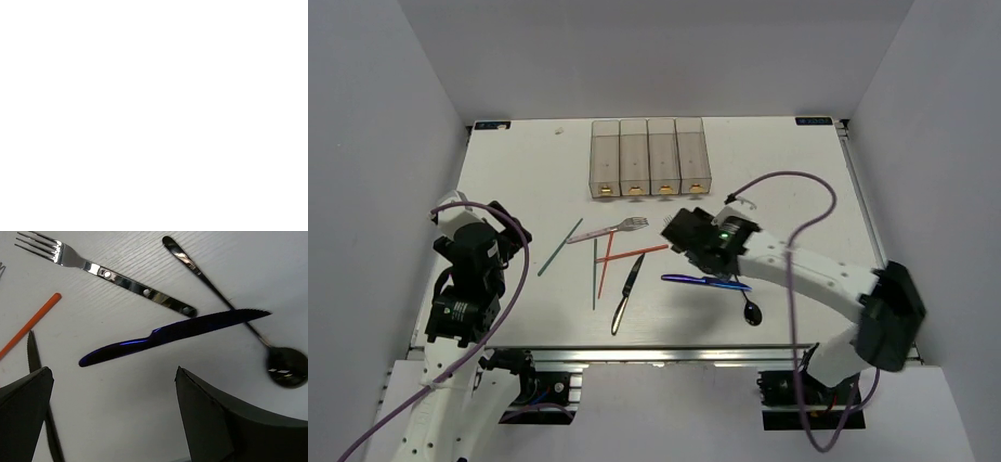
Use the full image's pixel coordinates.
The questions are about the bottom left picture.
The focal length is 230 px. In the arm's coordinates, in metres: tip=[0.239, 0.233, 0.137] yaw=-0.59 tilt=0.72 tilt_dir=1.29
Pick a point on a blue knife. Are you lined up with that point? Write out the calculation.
Blue knife: pixel (171, 336)
Going straight down, the gripper lands at: (146, 342)
Gap right in the image ≈ 0.027 m
Gap up in the image ≈ 0.008 m
Image right, in the arm's axes = (cos(yaw), sin(yaw)) = (cos(-0.59), sin(-0.59)) = (0.831, -0.556)
Image up, in the arm's axes = (-sin(yaw), cos(yaw)) = (0.556, 0.831)
Move = gap right × image right + gap up × image up = 0.027 × (0.831, -0.556) + 0.008 × (0.556, 0.831) = (0.027, -0.008) m
Goal = tip + move = (0.239, 0.233) + (0.027, -0.008) = (0.266, 0.225) m
Length of the move = √(0.027² + (-0.008)²) = 0.028 m
Lined up (within 0.02 m)? 0.028 ≥ 0.02, so no
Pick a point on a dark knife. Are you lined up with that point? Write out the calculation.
Dark knife: pixel (52, 434)
Going straight down, the gripper lands at: (146, 342)
Gap right in the image ≈ -0.131 m
Gap up in the image ≈ -0.139 m
Image right, in the arm's axes = (cos(yaw), sin(yaw)) = (cos(-0.59), sin(-0.59)) = (0.831, -0.556)
Image up, in the arm's axes = (-sin(yaw), cos(yaw)) = (0.556, 0.831)
Move = gap right × image right + gap up × image up = -0.131 × (0.831, -0.556) + (-0.139) × (0.556, 0.831) = (-0.186, -0.043) m
Goal = tip + move = (0.239, 0.233) + (-0.186, -0.043) = (0.053, 0.190) m
Length of the move = √((-0.186)² + (-0.043)²) = 0.191 m
Lined up (within 0.02 m)? 0.191 ≥ 0.02, so no
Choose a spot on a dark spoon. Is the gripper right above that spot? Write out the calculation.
Dark spoon: pixel (287, 367)
Going straight down, the gripper lands at: (146, 342)
Gap right in the image ≈ 0.146 m
Gap up in the image ≈ -0.018 m
Image right, in the arm's axes = (cos(yaw), sin(yaw)) = (cos(-0.59), sin(-0.59)) = (0.831, -0.556)
Image up, in the arm's axes = (-sin(yaw), cos(yaw)) = (0.556, 0.831)
Move = gap right × image right + gap up × image up = 0.146 × (0.831, -0.556) + (-0.018) × (0.556, 0.831) = (0.111, -0.096) m
Goal = tip + move = (0.239, 0.233) + (0.111, -0.096) = (0.350, 0.137) m
Length of the move = √(0.111² + (-0.096)²) = 0.147 m
Lined up (within 0.02 m)? 0.147 ≥ 0.02, so no
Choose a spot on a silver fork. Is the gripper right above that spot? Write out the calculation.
Silver fork: pixel (107, 274)
Going straight down, the gripper lands at: (146, 342)
Gap right in the image ≈ -0.046 m
Gap up in the image ≈ 0.075 m
Image right, in the arm's axes = (cos(yaw), sin(yaw)) = (cos(-0.59), sin(-0.59)) = (0.831, -0.556)
Image up, in the arm's axes = (-sin(yaw), cos(yaw)) = (0.556, 0.831)
Move = gap right × image right + gap up × image up = -0.046 × (0.831, -0.556) + 0.075 × (0.556, 0.831) = (0.003, 0.088) m
Goal = tip + move = (0.239, 0.233) + (0.003, 0.088) = (0.242, 0.321) m
Length of the move = √(0.003² + 0.088²) = 0.088 m
Lined up (within 0.02 m)? 0.088 ≥ 0.02, so no
